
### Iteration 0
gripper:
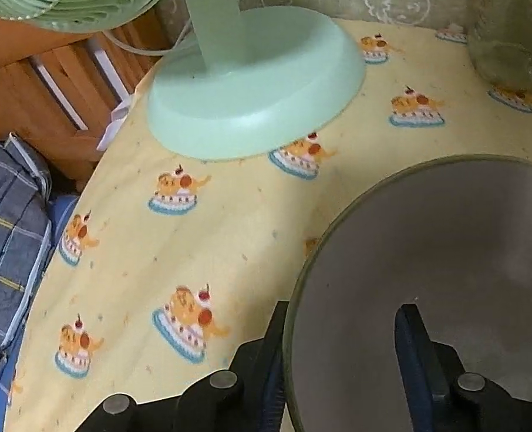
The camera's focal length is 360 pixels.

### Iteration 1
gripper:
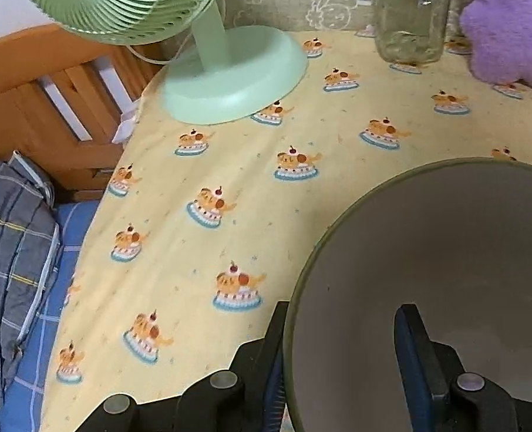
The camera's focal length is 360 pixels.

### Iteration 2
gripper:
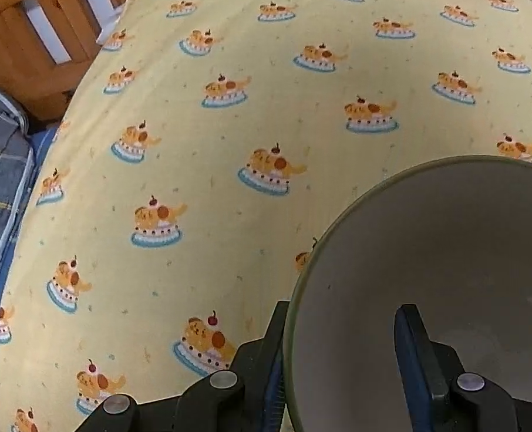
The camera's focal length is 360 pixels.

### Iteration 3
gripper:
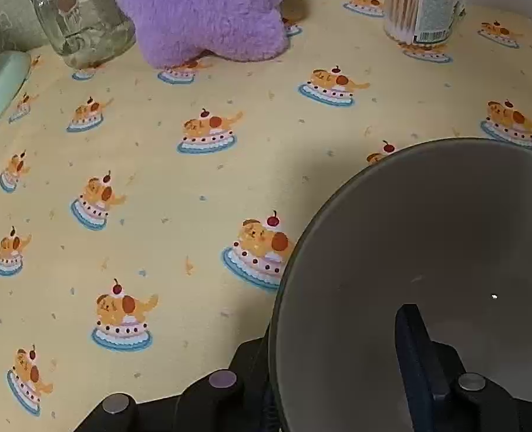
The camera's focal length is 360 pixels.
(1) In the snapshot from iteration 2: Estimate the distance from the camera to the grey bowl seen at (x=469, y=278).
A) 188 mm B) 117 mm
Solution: B) 117 mm
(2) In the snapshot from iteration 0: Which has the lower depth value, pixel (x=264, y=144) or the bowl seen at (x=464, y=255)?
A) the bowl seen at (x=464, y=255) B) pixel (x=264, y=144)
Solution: A) the bowl seen at (x=464, y=255)
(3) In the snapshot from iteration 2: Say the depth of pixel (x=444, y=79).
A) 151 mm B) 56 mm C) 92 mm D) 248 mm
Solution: D) 248 mm
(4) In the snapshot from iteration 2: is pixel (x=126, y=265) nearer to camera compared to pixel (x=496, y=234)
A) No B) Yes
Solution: A) No
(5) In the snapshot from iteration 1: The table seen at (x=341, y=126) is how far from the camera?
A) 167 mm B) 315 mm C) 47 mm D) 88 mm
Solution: B) 315 mm
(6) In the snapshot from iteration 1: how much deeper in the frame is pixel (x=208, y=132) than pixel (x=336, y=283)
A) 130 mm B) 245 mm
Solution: B) 245 mm
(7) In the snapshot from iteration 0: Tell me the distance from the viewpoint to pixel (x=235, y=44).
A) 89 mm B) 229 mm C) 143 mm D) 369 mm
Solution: B) 229 mm
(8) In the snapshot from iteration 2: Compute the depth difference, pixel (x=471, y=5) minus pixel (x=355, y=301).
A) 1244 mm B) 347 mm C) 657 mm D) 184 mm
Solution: D) 184 mm
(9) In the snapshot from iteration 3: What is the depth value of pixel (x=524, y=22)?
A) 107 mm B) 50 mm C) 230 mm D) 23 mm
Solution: C) 230 mm
